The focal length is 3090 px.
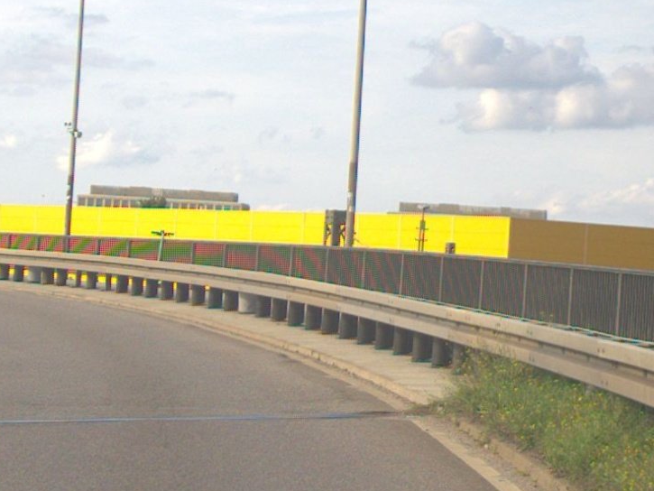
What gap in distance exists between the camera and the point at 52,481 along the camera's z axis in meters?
17.7

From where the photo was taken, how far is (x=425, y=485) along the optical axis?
17879 mm

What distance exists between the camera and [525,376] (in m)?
23.3

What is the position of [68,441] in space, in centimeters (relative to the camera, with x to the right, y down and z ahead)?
(-174, 131, 2078)

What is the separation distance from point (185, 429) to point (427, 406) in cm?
363

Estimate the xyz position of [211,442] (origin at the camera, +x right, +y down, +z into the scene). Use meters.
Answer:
(-0.78, 1.32, 20.88)

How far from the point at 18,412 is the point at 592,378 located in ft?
14.8

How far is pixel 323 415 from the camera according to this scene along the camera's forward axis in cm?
2426

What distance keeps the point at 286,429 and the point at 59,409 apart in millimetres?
2397

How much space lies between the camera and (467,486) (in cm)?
1791

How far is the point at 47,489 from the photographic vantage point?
1721cm

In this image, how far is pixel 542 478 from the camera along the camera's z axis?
722 inches

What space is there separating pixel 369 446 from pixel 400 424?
8.29 feet

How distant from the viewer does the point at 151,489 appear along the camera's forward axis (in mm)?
17399

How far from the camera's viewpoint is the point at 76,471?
18451 mm

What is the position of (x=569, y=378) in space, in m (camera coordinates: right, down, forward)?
(1.81, 0.99, 23.22)

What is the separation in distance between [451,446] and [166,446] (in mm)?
1979
